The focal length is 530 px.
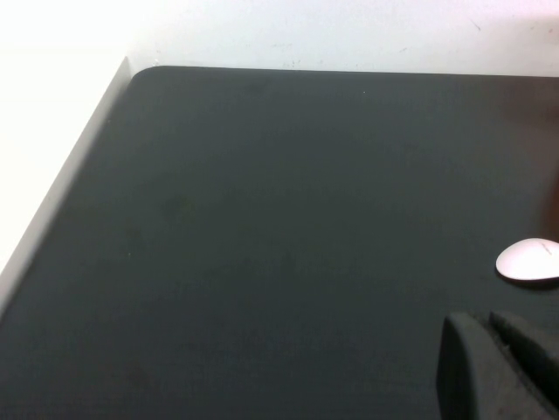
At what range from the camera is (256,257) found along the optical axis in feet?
1.150

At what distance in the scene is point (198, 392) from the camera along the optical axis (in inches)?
10.94

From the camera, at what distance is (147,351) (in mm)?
296

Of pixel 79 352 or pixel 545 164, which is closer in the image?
pixel 79 352

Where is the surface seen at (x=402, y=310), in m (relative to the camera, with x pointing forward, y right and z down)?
(0.319, 0.076, 0.056)

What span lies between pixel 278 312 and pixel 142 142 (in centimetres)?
21.5

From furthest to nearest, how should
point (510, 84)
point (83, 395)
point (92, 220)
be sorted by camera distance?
1. point (510, 84)
2. point (92, 220)
3. point (83, 395)

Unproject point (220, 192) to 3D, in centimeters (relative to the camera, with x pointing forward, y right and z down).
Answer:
(40.3, -4.3, -1.9)

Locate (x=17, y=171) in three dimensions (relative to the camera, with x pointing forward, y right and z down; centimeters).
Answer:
(41.2, -20.1, -3.5)

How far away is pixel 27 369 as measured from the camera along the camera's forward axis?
28.7 cm

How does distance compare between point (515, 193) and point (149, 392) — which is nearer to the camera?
point (149, 392)

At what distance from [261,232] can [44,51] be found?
36.6cm

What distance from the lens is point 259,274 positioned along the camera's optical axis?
0.339 metres

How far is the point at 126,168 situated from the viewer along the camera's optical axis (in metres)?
0.424

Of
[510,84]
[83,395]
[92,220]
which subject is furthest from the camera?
[510,84]

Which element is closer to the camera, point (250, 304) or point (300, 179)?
point (250, 304)

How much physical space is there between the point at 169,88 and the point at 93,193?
170mm

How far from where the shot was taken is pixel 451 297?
0.326 meters

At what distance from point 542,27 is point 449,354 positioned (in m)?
0.531

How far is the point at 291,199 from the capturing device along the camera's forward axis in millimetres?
397

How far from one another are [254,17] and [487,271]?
346 millimetres

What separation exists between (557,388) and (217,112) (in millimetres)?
436

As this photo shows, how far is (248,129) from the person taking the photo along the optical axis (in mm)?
471
